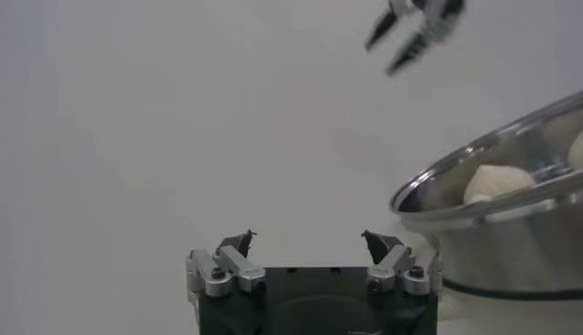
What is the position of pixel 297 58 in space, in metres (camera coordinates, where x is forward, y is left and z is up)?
(0.592, -0.009, 0.218)

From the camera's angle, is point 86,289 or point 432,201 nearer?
point 432,201

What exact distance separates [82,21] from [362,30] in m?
0.541

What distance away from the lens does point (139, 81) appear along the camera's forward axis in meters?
0.592

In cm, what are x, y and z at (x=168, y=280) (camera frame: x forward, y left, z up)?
(59.6, 25.0, -22.4)

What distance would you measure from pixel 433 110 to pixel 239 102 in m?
0.384

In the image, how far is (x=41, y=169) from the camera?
0.594 m

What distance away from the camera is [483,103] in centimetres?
58.7

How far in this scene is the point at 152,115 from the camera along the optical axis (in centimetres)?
59.3

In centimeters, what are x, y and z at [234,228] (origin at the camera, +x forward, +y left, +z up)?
(59.4, 11.6, -11.7)

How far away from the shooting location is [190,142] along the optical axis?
594mm

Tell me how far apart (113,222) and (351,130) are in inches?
20.04

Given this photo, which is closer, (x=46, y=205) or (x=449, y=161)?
(x=449, y=161)

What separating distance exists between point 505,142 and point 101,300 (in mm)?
756

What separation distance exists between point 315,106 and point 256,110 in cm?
11.7

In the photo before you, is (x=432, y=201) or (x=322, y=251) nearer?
(x=432, y=201)

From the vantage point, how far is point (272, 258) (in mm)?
596

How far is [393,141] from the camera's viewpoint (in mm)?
592

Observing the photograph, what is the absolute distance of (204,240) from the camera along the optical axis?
1.935ft

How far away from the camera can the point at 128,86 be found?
0.591 meters

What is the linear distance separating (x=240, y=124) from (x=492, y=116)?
19.67 inches
